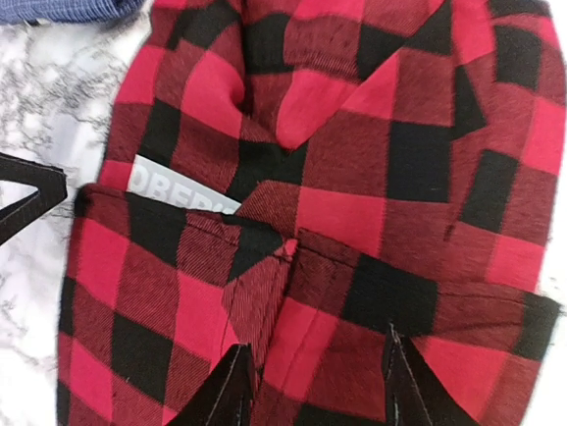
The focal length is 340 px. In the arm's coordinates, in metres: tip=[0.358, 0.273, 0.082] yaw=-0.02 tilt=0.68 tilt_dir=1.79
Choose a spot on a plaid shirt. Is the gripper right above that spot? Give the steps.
Plaid shirt: at (371, 101)
Where the gripper would land: (327, 330)
Offset right in the picture ≈ 0.022 m
Offset up in the picture ≈ 0.102 m
Picture right, in the arm's axes = (cos(yaw), sin(yaw)) = (cos(-0.02), sin(-0.02)) = (1.000, -0.020)
Picture up, in the arm's axes = (-sin(yaw), cos(yaw)) = (0.020, 1.000)
Move = offset right × picture right + offset up × picture up = 0.022 × (1.000, -0.020) + 0.102 × (0.020, 1.000) = (0.024, 0.102) m
New position = tip + move = (0.358, 0.273) + (0.024, 0.102) = (0.382, 0.375) m
Length of the move = √(0.024² + 0.102²) = 0.105 m
Lined up (within 0.02 m)? 0.105 ≥ 0.02, so no
